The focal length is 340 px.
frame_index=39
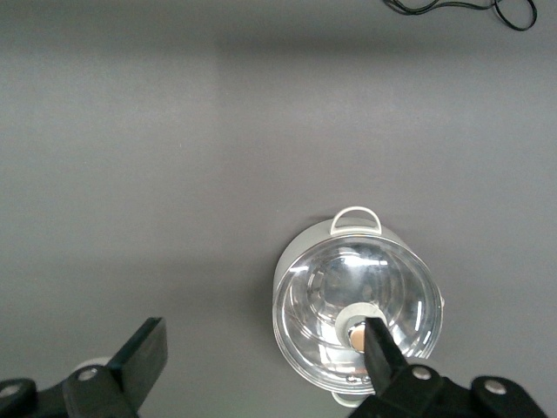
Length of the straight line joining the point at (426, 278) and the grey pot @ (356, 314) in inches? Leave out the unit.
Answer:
4.8
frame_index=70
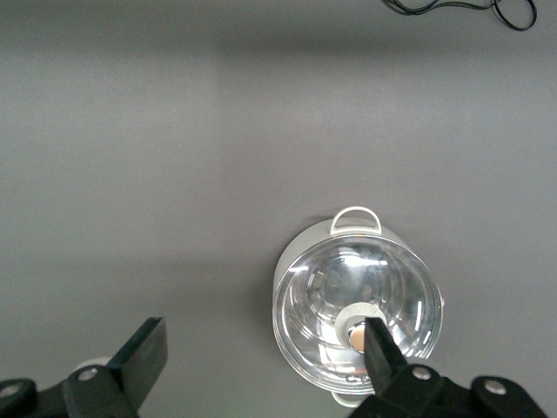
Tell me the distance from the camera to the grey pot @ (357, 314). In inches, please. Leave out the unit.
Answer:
16.9
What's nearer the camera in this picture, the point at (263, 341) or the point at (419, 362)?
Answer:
point at (419, 362)
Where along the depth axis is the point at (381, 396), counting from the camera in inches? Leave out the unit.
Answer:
3.5
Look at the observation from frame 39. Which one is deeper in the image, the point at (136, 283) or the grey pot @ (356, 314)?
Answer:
point at (136, 283)
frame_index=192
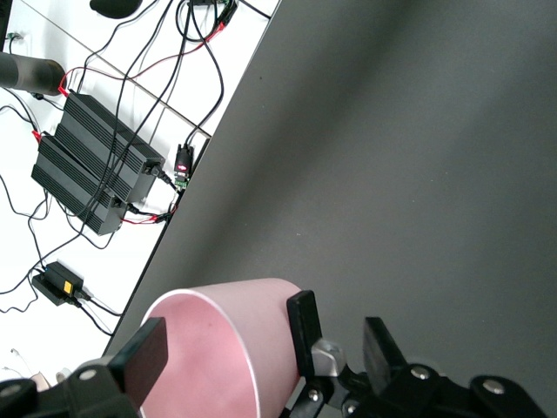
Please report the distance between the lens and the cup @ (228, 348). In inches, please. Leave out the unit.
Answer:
7.7
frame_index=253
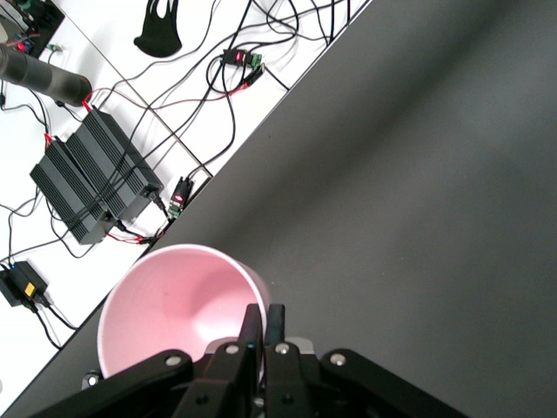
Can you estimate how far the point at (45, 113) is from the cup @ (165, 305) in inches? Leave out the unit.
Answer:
37.4
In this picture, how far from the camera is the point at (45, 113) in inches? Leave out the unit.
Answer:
34.8
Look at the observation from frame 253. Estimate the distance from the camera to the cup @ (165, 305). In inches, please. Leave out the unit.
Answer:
7.1
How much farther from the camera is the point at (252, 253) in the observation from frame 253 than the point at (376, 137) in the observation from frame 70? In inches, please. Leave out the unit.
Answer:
4.5
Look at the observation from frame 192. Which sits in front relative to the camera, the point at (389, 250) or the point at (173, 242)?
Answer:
point at (389, 250)
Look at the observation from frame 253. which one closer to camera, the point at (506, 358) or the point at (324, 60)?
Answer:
point at (506, 358)
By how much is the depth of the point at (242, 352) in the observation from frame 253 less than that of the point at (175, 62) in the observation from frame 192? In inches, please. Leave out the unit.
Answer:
21.6
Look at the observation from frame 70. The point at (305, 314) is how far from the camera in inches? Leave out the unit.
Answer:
22.3
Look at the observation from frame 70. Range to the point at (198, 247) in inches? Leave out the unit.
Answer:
23.8
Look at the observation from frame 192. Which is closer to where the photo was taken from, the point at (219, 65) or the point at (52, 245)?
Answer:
point at (219, 65)
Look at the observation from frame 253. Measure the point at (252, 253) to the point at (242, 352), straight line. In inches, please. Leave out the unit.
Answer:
22.4
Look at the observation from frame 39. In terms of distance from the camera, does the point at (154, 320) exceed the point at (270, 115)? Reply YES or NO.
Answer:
NO
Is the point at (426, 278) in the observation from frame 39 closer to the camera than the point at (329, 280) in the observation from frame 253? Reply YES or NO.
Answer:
YES
